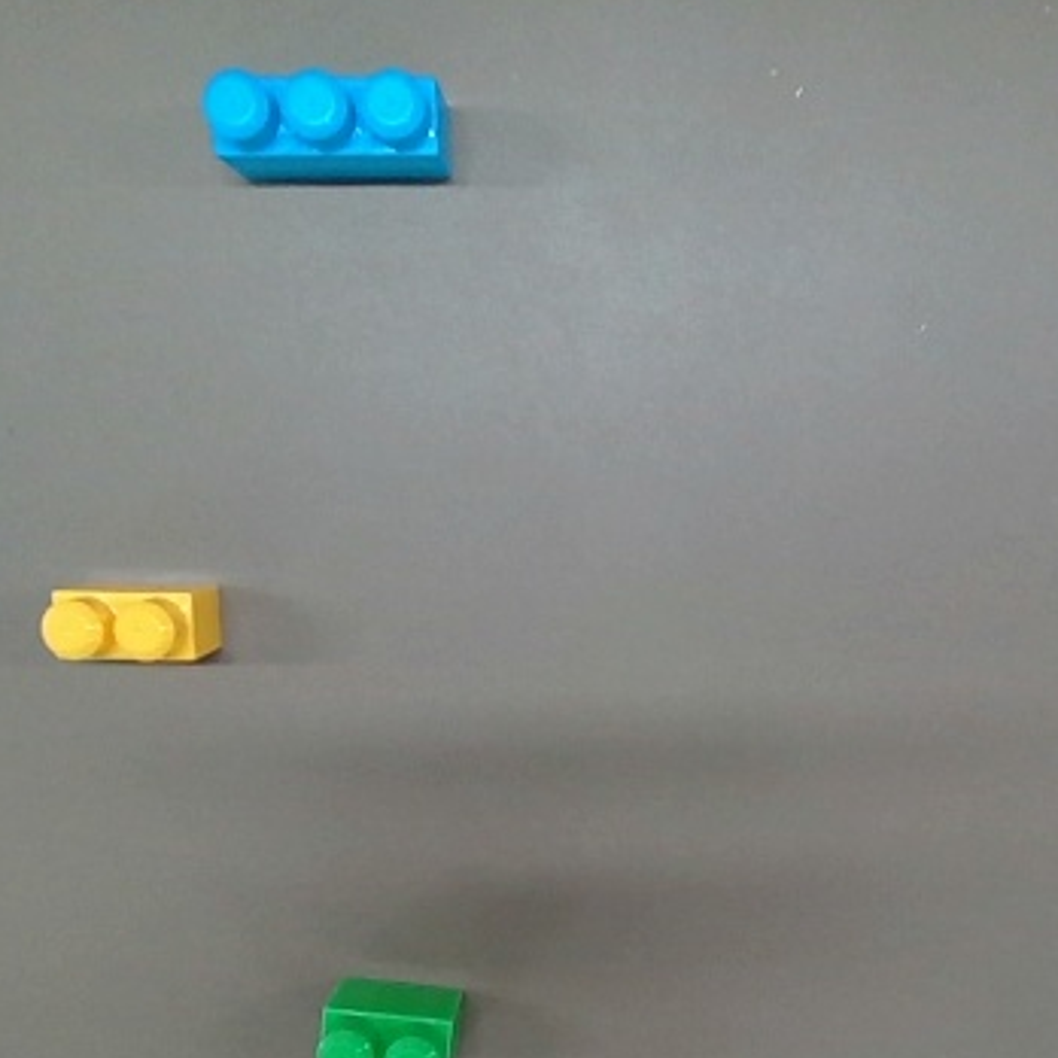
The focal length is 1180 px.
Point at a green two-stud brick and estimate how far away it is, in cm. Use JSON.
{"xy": [396, 1035], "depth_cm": 56.0}
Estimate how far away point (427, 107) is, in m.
0.481
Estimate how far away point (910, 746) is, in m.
0.588
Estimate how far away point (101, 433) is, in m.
0.545
